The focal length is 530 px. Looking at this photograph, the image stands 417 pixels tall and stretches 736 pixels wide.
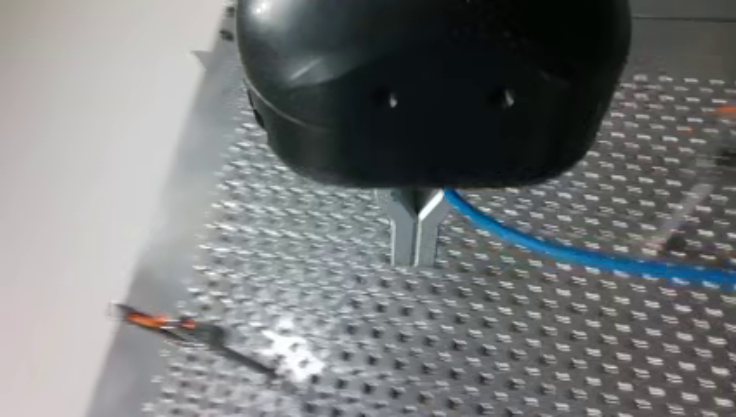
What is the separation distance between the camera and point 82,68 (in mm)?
1526

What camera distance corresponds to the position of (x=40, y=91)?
1.51 meters

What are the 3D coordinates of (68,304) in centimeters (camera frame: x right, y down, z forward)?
(-68.3, 19.1, 119.2)

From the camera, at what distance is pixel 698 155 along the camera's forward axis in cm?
41.6

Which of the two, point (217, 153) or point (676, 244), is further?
point (217, 153)

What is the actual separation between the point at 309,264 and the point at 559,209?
0.20 meters

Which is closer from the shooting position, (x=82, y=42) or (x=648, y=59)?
(x=648, y=59)

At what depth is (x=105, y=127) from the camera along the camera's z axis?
142.5cm

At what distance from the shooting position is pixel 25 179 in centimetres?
138.5

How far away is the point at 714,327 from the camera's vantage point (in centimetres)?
36.3

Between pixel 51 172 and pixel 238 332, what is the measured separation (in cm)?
123.6

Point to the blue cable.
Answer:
(573, 254)

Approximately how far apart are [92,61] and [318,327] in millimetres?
1464

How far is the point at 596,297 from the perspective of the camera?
38.4 cm

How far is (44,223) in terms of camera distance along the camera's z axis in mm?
1321

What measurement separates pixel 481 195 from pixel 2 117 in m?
1.57

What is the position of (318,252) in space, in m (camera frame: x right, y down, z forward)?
(-0.044, 0.027, 0.430)

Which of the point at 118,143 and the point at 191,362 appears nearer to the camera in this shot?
the point at 191,362
